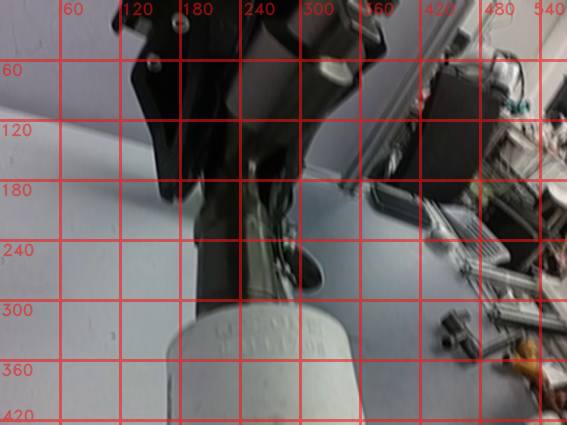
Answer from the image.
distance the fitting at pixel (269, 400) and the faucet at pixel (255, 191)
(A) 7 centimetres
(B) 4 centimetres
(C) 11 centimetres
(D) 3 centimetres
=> (A)
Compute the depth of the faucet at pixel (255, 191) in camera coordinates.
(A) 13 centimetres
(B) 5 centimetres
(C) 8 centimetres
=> (A)
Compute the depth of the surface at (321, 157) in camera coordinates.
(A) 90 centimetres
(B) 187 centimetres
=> (A)
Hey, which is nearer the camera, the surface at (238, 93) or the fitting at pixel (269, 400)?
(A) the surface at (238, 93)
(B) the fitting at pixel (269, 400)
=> (B)
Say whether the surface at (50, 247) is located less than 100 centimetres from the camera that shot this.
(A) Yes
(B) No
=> (A)
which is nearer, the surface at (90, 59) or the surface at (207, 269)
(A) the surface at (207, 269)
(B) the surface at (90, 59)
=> (A)
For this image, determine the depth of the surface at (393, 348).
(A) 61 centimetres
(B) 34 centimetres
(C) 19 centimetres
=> (A)
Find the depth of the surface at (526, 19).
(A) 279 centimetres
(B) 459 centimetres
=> (B)
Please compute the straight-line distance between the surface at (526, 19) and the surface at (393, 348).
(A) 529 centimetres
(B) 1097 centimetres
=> (A)
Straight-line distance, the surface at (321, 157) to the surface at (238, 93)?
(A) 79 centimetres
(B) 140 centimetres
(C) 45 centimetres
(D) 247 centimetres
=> (A)
